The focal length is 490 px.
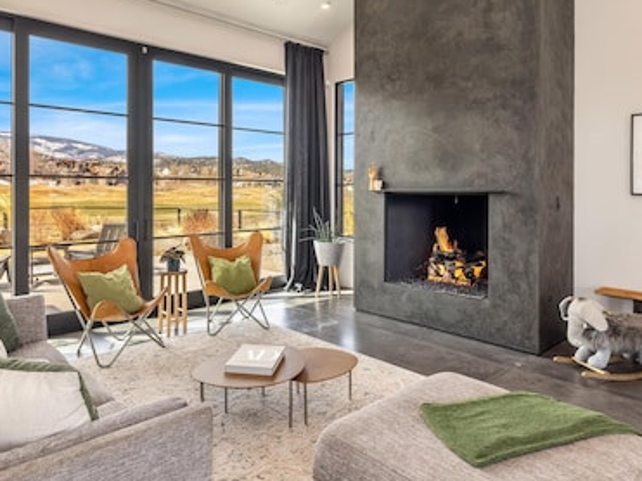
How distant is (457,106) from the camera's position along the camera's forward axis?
4.28 m

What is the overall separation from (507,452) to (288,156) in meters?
4.79

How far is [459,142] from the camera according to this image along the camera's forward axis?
14.2ft

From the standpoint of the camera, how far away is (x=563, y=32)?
4.05 meters

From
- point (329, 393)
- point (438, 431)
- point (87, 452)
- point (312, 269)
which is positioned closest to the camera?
point (87, 452)

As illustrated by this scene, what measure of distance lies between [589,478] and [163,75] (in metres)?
4.91

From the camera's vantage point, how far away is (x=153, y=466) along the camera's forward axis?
1.48 m

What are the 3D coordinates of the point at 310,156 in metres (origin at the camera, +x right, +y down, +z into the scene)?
(-0.14, -1.10, 6.28)

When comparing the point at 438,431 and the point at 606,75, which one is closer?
the point at 438,431

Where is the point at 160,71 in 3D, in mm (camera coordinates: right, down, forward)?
(-1718, -1804, 5011)

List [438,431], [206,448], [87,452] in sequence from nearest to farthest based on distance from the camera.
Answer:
[87,452]
[206,448]
[438,431]

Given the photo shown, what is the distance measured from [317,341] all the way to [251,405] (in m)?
1.31

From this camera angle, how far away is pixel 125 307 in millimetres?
3779

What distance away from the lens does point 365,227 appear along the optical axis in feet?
17.0

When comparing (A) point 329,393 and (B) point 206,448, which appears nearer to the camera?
(B) point 206,448

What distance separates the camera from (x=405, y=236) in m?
5.22

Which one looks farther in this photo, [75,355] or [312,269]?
[312,269]

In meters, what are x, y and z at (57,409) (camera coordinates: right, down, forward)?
(-0.79, 0.50, 1.49)

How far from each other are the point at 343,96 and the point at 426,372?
13.3ft

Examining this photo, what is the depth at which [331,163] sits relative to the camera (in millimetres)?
6556

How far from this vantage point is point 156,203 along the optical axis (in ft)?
16.7

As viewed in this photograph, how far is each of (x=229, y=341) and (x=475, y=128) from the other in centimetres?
280

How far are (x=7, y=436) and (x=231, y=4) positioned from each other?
15.9 feet
